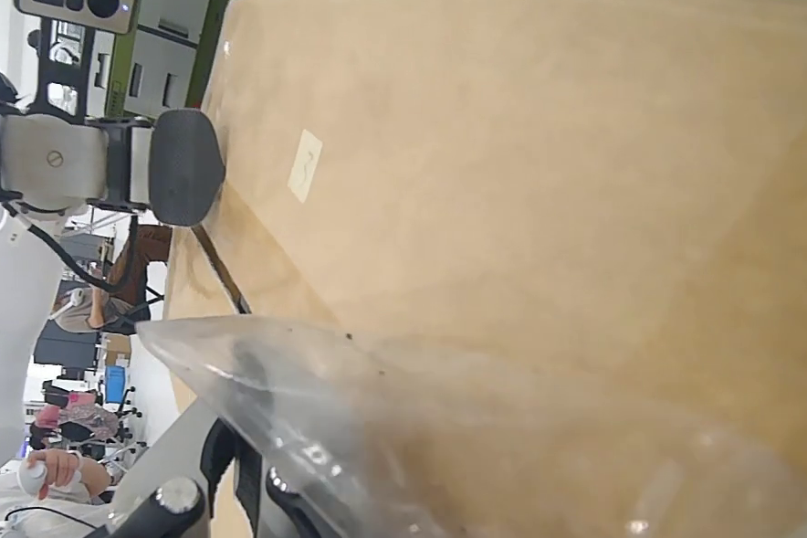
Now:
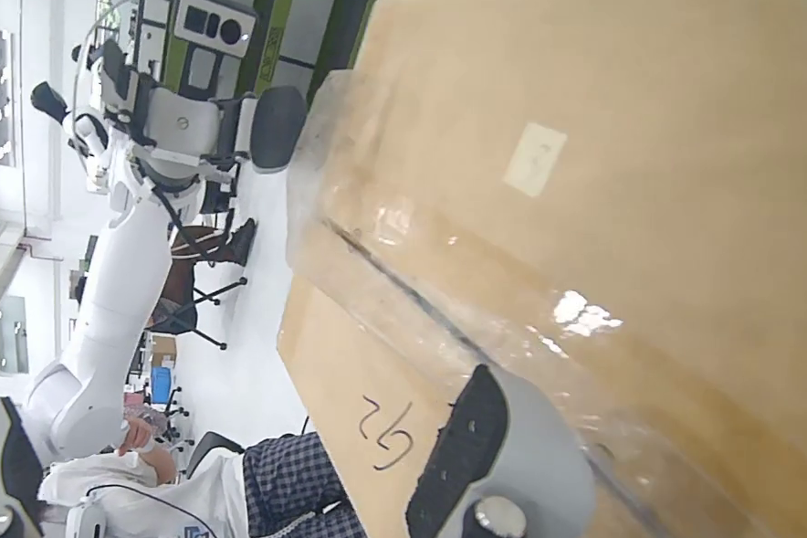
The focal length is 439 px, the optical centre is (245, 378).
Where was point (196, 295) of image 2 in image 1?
[150, 295]
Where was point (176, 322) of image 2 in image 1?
[127, 323]
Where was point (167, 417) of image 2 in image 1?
[119, 418]
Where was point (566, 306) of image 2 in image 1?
moved
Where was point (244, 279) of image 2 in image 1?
hidden
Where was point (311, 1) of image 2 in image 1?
hidden
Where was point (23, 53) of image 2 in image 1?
out of view
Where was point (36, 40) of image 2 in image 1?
out of view
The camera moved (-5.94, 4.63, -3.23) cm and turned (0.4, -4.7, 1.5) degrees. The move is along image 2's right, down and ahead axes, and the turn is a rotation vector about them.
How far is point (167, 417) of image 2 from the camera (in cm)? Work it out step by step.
Same point in image 1: (119, 418)
Lens distortion: small
Corrected for the turn = (119, 418) rotated by (-0.4, 4.7, -1.5) degrees = (158, 423)
Disparity in x = 158 - 167 = -9 px, too small to triangulate
Depth ≈ 414.0 cm
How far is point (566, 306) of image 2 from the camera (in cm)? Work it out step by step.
Same point in image 1: it moved, so can't triangulate
Depth ≈ 12.9 cm
